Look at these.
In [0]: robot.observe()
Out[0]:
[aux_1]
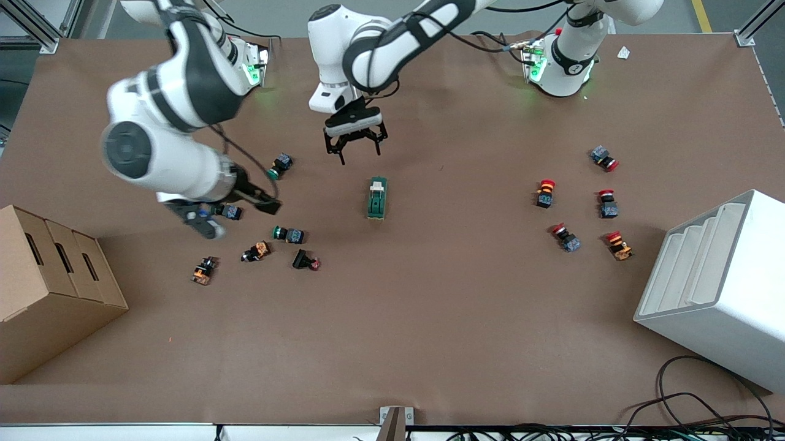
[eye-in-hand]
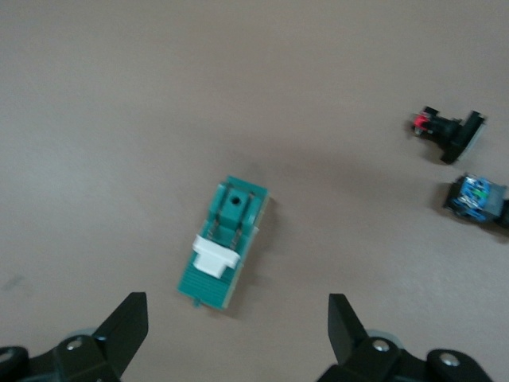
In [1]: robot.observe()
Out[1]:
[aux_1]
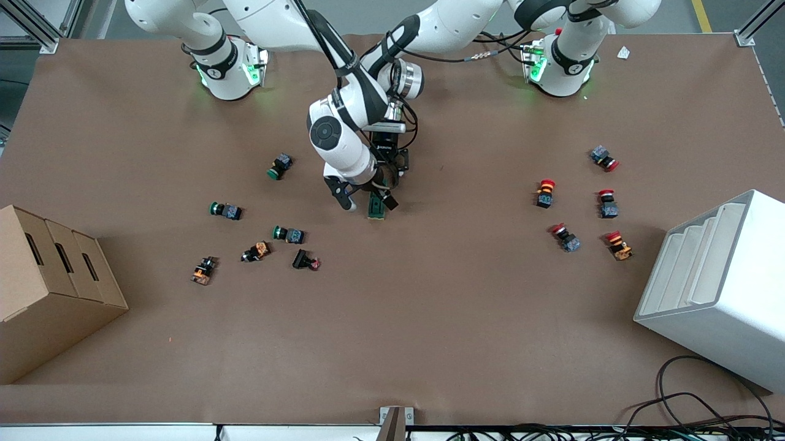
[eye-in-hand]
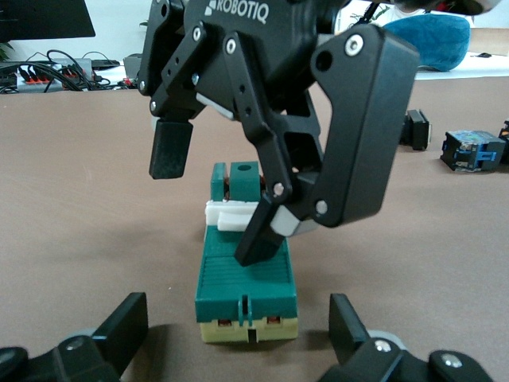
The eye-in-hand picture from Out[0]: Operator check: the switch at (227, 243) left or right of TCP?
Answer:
That's left.
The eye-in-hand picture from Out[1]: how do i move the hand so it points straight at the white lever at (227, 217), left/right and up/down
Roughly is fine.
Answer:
Just 0.00m left and 0.05m up.
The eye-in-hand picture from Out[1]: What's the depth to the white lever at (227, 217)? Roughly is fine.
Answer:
0.15m or so.
